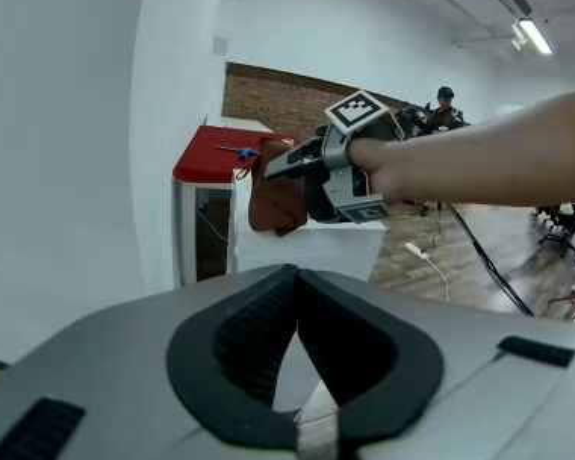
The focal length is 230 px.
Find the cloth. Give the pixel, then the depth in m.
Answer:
[274,203], 0.327 m

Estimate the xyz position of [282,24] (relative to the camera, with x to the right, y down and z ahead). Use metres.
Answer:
(-0.078, -2.325, 1.948)

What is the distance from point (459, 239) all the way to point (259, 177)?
105.30 inches

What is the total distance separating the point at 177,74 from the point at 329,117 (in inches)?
23.41

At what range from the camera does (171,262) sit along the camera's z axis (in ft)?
2.56

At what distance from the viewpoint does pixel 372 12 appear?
80.49 inches

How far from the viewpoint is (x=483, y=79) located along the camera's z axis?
3037mm

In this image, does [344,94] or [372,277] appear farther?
[344,94]

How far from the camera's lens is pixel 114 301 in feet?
1.51

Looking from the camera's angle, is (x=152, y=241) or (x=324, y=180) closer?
(x=324, y=180)

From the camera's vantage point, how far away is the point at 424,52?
249.9 centimetres

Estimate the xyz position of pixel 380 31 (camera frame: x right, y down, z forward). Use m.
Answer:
(1.298, -2.638, 2.204)

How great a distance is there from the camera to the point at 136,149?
0.34 meters

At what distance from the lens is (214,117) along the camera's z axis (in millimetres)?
2288

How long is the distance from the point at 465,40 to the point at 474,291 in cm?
407.2

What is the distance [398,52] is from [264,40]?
2.00 metres

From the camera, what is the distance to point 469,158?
182 mm

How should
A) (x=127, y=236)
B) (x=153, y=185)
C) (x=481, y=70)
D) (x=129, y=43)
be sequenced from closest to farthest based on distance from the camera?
(x=129, y=43), (x=127, y=236), (x=153, y=185), (x=481, y=70)
